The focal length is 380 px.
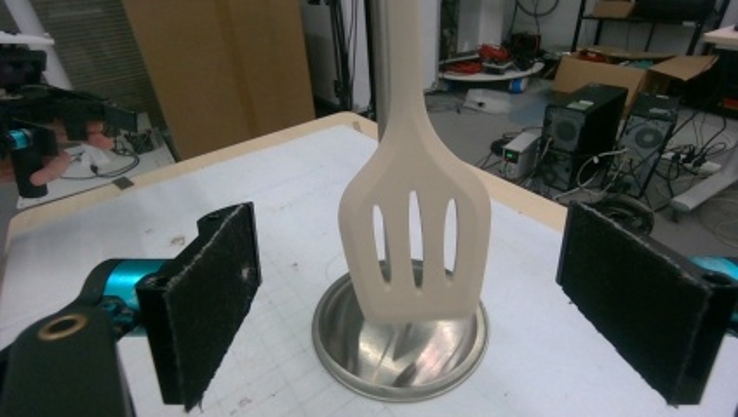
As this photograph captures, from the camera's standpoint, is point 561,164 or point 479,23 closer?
point 561,164

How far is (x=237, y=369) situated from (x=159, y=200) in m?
0.328

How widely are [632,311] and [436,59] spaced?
2871 millimetres

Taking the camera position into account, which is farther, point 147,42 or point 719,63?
point 719,63

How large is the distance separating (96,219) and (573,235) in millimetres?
574

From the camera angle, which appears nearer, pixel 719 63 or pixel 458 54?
pixel 719 63

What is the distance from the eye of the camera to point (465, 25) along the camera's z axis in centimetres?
291.9

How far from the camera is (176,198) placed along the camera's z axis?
1.717 ft

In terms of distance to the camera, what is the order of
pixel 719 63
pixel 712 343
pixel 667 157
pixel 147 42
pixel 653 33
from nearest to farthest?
pixel 712 343 < pixel 147 42 < pixel 667 157 < pixel 719 63 < pixel 653 33

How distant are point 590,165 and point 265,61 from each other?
1527 mm

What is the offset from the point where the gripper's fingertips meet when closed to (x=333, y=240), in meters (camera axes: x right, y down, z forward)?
(-0.048, 0.030, 0.309)

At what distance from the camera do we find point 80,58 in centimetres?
213.4

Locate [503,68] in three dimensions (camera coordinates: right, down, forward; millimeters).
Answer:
(957, -991, 2676)

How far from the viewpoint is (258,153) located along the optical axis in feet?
2.061

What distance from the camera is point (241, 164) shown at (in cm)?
60.4

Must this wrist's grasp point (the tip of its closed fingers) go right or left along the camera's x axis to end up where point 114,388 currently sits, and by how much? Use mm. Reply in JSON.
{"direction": "left", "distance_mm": 40}

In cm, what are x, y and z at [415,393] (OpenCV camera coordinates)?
(3.2, 12.9, 26.2)

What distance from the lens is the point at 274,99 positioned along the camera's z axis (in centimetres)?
191.5

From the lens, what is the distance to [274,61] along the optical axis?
1822 mm

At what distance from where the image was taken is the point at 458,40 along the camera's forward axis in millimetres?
3020

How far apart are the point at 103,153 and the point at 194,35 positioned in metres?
0.838

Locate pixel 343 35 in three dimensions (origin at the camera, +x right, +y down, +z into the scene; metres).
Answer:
(-0.109, -0.749, 1.638)

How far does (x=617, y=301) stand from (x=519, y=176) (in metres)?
1.730

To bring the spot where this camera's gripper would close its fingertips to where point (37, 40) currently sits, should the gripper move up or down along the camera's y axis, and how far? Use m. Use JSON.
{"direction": "up", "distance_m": 0.170}

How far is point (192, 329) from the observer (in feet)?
0.226

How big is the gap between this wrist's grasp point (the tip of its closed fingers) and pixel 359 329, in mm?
220

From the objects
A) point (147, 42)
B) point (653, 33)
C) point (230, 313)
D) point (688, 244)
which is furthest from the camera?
point (653, 33)
